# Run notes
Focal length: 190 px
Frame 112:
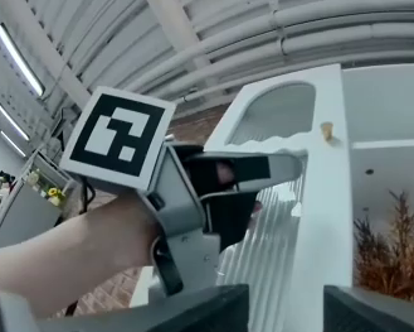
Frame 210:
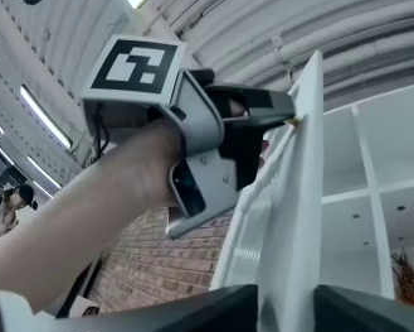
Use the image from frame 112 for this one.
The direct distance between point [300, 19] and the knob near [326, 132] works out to 93.2 centimetres.
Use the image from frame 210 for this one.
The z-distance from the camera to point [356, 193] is 23.4 centimetres.
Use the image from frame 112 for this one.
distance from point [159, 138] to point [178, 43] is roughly 161.3 centimetres
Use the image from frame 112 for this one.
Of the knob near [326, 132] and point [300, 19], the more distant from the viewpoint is point [300, 19].
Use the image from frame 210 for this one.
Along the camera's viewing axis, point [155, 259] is 122.1 centimetres out.
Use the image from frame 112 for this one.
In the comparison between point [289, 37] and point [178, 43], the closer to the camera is point [289, 37].
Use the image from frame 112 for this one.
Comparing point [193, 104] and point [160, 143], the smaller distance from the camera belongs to point [160, 143].
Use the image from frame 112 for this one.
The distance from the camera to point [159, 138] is 12.5 centimetres.
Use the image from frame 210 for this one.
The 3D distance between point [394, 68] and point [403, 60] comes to 7.3 centimetres.
